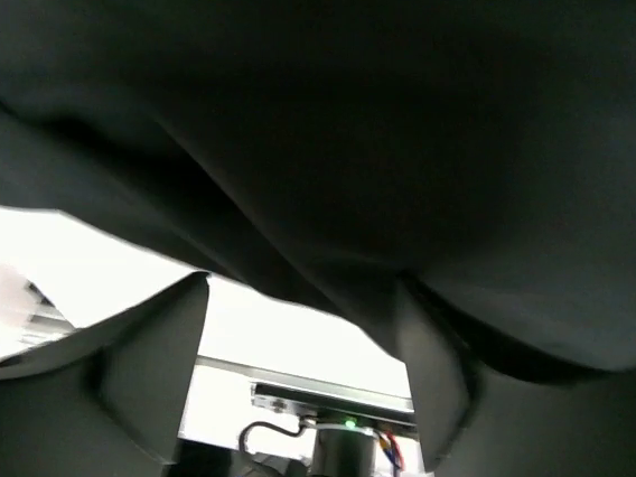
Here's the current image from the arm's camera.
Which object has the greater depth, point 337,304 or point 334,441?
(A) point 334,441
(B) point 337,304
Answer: (A) point 334,441
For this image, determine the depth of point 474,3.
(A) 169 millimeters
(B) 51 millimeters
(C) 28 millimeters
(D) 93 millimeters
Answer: (D) 93 millimeters
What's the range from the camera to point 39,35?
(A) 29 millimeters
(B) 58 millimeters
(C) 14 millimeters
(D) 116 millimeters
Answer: (D) 116 millimeters
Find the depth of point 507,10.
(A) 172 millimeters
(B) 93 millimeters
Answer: (B) 93 millimeters
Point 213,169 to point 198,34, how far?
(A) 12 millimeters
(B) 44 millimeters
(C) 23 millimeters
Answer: (B) 44 millimeters
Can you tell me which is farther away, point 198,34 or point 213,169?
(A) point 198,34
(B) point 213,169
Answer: (B) point 213,169
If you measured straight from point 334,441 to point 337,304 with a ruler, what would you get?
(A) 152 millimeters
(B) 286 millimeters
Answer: (B) 286 millimeters
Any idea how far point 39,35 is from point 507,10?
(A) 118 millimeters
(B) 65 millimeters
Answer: (A) 118 millimeters
